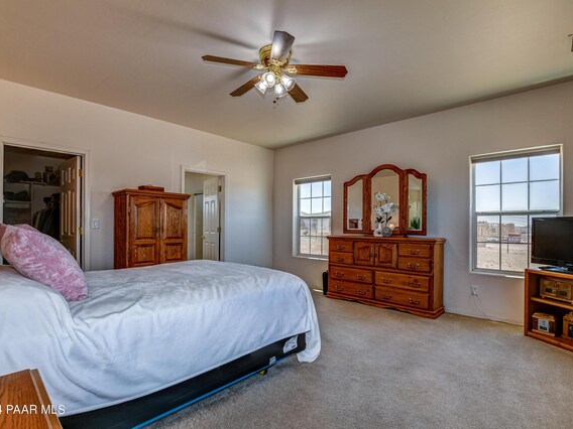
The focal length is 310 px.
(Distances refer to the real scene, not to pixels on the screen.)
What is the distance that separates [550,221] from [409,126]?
201cm

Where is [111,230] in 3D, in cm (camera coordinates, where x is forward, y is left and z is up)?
(391, 223, -20)

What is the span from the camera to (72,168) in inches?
153

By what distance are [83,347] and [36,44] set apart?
102 inches

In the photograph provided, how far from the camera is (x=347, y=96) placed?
11.4ft

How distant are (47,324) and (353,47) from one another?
273 centimetres

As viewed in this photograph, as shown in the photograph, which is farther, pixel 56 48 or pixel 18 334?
pixel 56 48

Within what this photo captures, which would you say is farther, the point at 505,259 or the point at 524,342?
the point at 505,259

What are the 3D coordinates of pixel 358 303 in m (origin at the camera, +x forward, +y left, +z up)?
(4.27, -1.01, -1.25)

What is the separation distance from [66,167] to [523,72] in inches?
212

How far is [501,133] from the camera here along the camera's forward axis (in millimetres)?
3538

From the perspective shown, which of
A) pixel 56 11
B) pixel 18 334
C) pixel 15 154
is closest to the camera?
pixel 18 334

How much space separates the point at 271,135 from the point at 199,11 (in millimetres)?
2937

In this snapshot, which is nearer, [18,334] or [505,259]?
[18,334]

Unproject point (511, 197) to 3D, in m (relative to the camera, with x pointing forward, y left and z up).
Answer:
(3.58, -2.65, 0.20)

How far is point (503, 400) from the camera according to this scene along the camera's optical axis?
6.41 ft

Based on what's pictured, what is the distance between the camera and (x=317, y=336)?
2.43 meters

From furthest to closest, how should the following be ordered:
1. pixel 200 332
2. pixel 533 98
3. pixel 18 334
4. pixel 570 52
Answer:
1. pixel 533 98
2. pixel 570 52
3. pixel 200 332
4. pixel 18 334

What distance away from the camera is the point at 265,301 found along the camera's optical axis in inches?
83.1

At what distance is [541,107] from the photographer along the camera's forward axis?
10.8 ft

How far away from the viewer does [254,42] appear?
2.50 meters

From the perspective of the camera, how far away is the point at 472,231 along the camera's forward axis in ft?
12.4

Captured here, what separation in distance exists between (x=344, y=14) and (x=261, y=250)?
4311 millimetres
